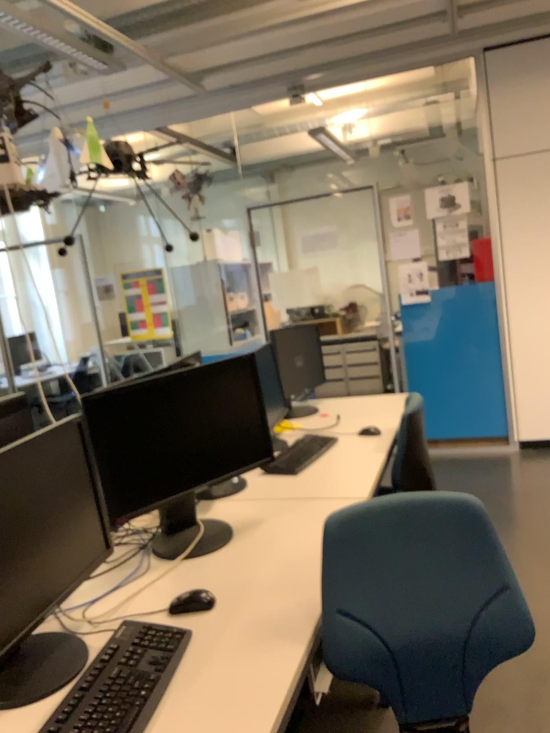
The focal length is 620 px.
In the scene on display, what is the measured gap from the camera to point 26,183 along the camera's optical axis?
2.35 metres

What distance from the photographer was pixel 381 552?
1.36 metres

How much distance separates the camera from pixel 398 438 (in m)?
2.48

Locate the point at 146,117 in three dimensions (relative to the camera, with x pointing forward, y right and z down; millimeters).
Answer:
(4711, -992, -1886)

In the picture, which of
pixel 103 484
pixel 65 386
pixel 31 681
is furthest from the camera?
pixel 65 386

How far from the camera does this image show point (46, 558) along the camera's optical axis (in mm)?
1310

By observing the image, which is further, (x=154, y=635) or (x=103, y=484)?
(x=103, y=484)

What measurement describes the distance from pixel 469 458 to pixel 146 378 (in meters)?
3.38

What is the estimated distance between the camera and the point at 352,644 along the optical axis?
1292 mm

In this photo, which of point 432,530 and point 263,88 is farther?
point 263,88

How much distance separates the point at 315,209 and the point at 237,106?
37.6 inches

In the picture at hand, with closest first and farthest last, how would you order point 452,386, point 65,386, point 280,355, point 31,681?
1. point 31,681
2. point 65,386
3. point 280,355
4. point 452,386

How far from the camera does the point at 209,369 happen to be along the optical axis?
72.9 inches

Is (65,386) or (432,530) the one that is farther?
(65,386)

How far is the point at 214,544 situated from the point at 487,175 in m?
3.53

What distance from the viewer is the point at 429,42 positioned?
12.9ft

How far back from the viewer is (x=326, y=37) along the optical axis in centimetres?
365

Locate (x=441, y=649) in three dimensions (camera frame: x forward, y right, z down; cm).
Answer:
(132, 35, 61)

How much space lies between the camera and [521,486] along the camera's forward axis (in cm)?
383

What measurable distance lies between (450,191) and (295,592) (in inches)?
143

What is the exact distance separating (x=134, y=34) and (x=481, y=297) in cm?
286

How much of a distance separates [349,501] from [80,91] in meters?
3.19

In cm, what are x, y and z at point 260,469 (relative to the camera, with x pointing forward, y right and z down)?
(238, -6, 41)
